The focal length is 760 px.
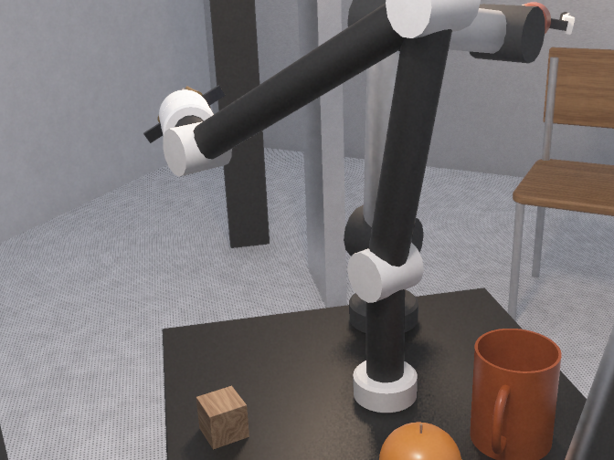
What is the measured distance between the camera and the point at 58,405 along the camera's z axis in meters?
2.198

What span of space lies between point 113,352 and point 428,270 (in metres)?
1.222

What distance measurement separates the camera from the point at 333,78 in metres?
0.772

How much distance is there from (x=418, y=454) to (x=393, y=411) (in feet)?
0.557

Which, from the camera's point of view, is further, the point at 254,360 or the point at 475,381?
the point at 254,360

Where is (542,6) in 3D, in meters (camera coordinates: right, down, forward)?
(0.369, -0.351, 1.183)

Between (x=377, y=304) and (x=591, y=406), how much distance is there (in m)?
0.471

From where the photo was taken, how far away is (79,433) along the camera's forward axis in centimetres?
207.6

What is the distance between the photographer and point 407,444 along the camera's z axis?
735mm

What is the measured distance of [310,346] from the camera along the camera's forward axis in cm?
104.7

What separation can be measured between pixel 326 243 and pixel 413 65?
1.872 metres

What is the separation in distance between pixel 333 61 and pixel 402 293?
277 mm

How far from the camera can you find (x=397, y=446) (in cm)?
73.9

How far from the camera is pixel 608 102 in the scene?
2.507 metres

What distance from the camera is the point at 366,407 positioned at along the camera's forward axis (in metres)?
0.903

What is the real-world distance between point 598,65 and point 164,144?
1967 millimetres

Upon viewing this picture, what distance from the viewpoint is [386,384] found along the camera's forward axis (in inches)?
35.24

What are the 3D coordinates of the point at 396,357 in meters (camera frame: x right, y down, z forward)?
(0.106, 0.150, 0.889)

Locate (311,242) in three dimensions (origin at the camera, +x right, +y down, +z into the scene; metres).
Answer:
(0.016, 0.047, 2.848)
